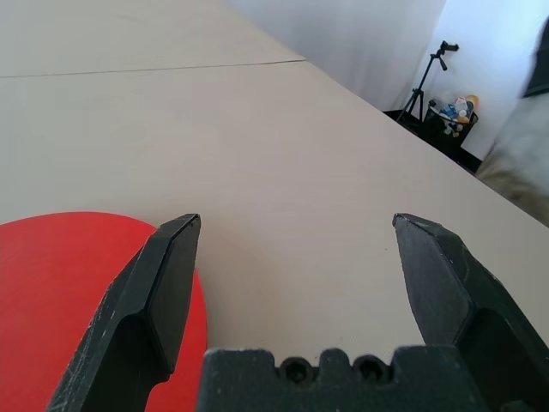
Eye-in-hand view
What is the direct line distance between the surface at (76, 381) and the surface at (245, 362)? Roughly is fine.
Somewhere around 3 cm.
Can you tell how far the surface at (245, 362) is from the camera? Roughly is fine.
About 6 cm from the camera.
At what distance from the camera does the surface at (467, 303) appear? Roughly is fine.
Its depth is about 8 cm.
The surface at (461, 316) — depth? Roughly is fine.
Around 8 cm.
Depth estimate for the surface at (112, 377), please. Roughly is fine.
Maybe 7 cm.
